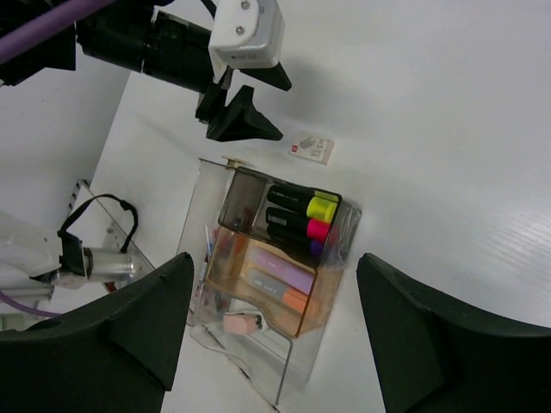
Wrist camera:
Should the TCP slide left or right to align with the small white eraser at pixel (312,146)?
Right

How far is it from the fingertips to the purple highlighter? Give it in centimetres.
Around 28.8cm

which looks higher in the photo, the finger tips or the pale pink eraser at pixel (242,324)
The finger tips

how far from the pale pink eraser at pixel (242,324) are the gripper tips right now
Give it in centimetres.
Around 31.4cm

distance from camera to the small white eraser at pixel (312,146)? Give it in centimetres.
Around 43.2cm

